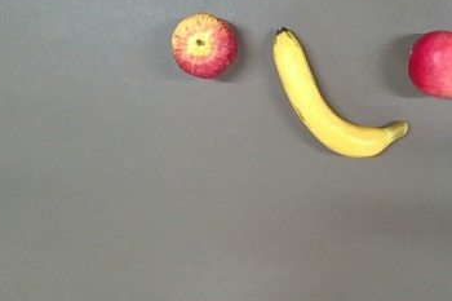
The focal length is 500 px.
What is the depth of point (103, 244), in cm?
65.7
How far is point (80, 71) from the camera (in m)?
0.614
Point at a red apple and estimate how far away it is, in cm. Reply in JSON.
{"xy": [204, 43], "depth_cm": 54.4}
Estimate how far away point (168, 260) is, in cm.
65.9
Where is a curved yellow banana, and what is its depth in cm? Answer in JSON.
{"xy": [348, 140], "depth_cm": 58.5}
